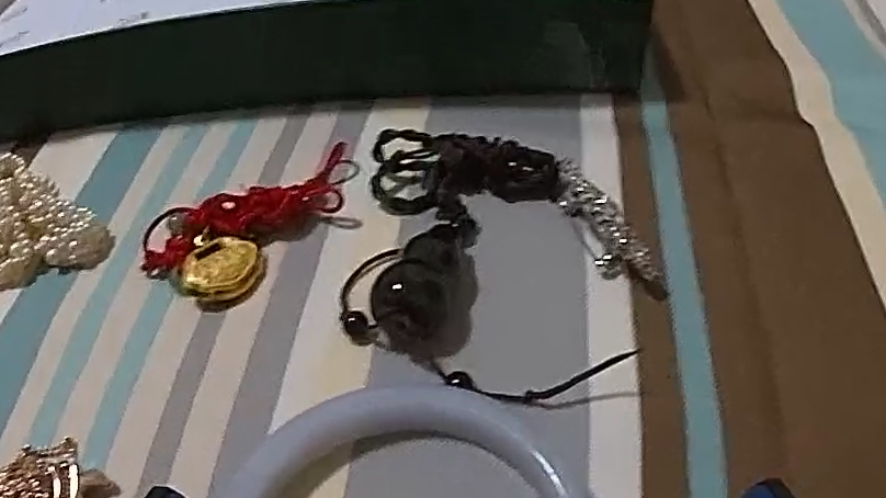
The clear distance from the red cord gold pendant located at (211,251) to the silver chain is 5.3 centimeters.
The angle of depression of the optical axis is 46 degrees.
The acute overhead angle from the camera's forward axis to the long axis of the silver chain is 24 degrees.
